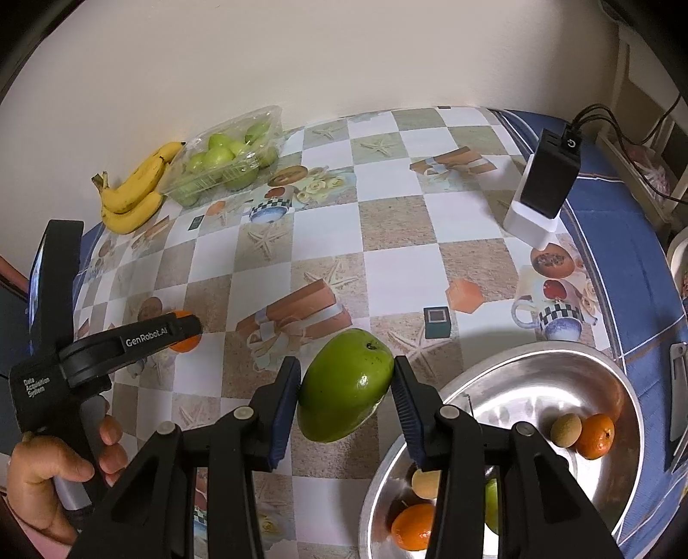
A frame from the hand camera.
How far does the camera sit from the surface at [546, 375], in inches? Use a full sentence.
Along the camera's viewing axis, the surface at [546, 375] is 5.6 in out.
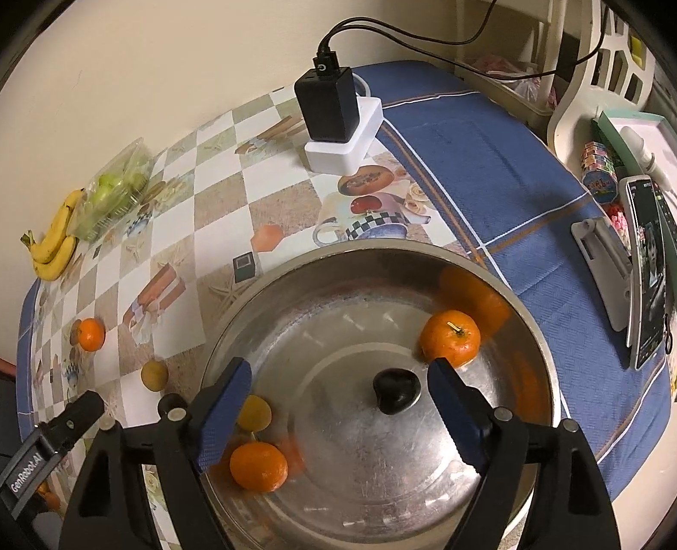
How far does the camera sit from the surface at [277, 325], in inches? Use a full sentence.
Along the camera's viewing axis, the surface at [277, 325] is 7.0 in out.
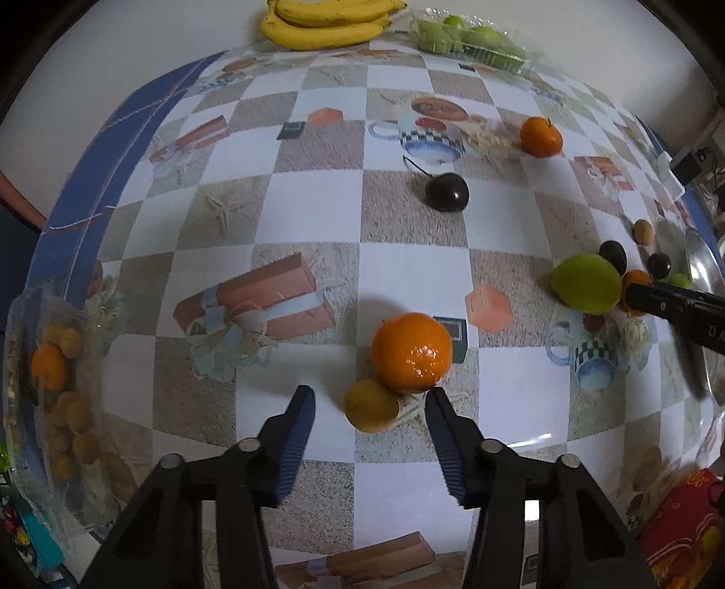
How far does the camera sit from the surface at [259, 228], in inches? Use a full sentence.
Along the camera's viewing axis, the surface at [259, 228] is 6.5 in out.
